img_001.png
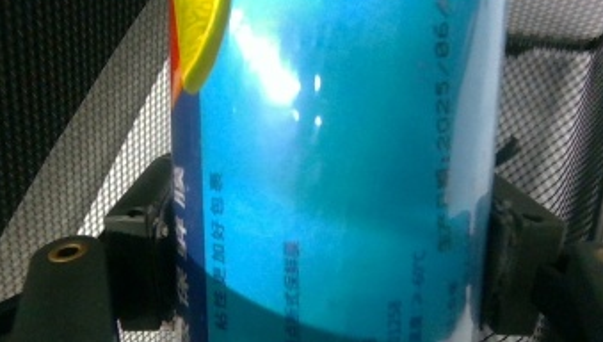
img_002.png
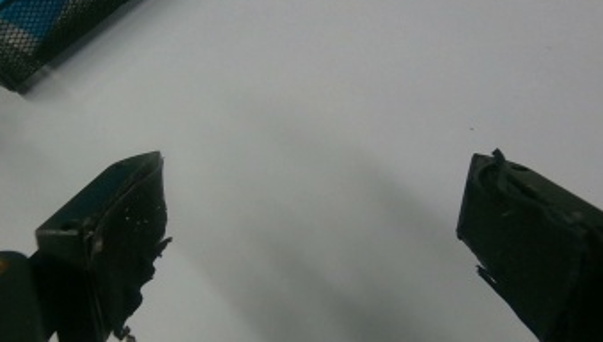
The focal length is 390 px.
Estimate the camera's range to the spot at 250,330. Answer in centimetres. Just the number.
18.4

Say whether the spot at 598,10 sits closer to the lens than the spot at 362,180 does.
no

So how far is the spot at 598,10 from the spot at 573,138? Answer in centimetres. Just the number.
10.8

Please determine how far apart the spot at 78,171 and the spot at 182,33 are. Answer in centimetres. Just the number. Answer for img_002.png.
12.8

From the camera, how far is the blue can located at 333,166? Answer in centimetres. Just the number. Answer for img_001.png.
5.8

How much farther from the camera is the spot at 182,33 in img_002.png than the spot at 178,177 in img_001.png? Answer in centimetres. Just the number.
21.8

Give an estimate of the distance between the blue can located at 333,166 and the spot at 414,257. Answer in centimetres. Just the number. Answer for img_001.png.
2.0

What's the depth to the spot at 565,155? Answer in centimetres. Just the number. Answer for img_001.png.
17.7

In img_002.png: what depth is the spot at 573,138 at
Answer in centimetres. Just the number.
22.0

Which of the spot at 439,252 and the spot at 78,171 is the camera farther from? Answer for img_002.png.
spot at 78,171

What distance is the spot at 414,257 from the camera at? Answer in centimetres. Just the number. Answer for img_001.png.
6.2

